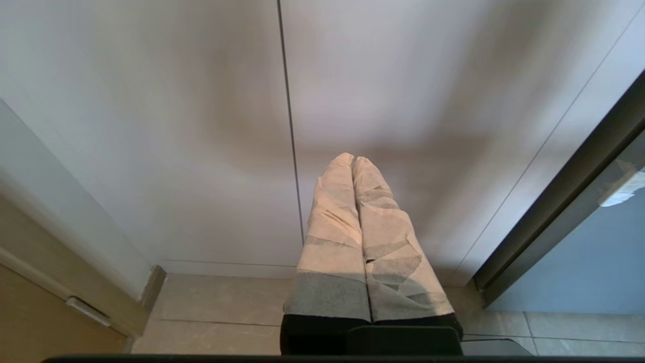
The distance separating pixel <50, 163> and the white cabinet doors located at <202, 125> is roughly 30.3 cm.
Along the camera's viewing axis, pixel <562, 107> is 51.7 cm out.
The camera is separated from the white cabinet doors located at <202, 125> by 55.3 cm.
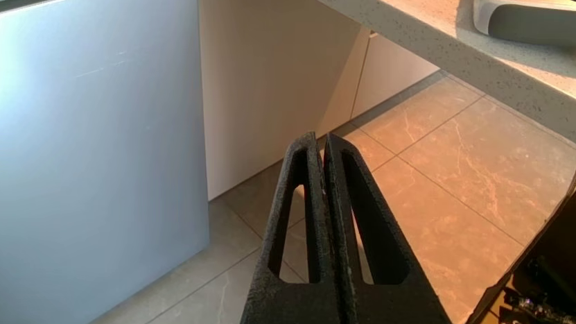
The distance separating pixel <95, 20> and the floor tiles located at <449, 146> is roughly 127.1 cm.
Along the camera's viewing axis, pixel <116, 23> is 65.8 cm out.
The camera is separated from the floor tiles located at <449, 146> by 156.8 cm.
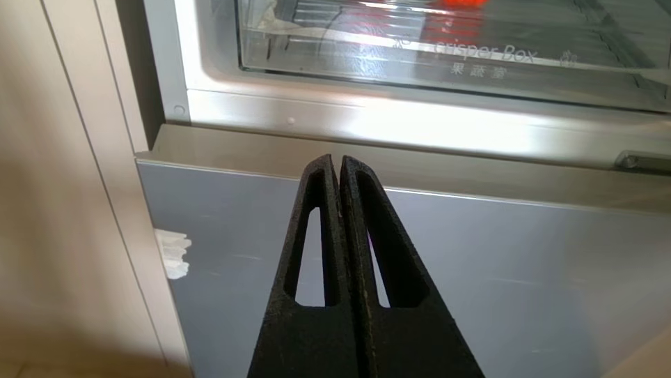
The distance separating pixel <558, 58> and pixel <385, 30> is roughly 17.1 cm.
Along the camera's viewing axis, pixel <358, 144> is 45.4 cm out.
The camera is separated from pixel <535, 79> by 44.2 cm.
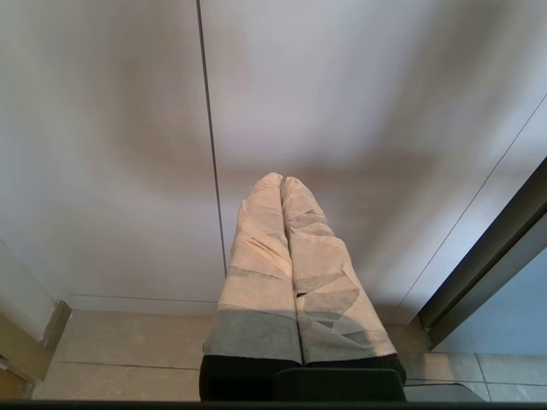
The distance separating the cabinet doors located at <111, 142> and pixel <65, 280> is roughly 49.6 cm.
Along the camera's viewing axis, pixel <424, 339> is 108.8 cm out.
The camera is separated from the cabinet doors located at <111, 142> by 53.7 cm.
